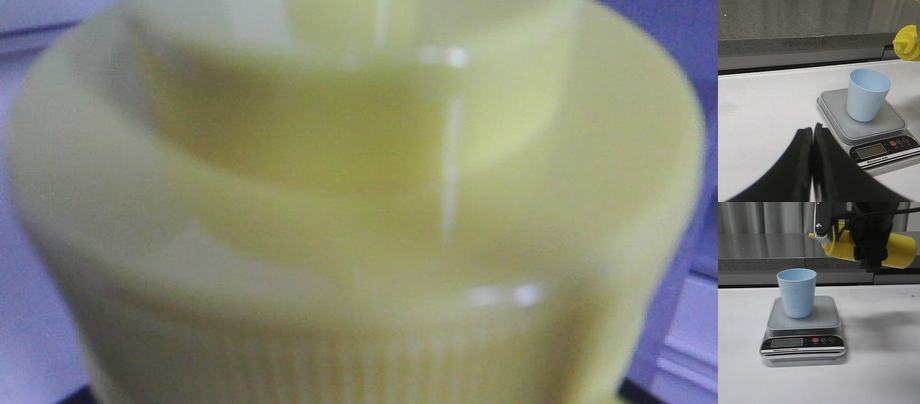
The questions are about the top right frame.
Operator: I need the width of the cup at (868, 94).
Robot: 2.6 inches
Operator: How far does the cup at (868, 94) lie from the point of view of this shot?
Robot: 16.4 inches
Operator: How long would the cup at (868, 94) be if I held it up to a ruler?
Robot: 4.0 inches
Operator: Find the depth of the scale at (890, 122).
Robot: 18.8 inches
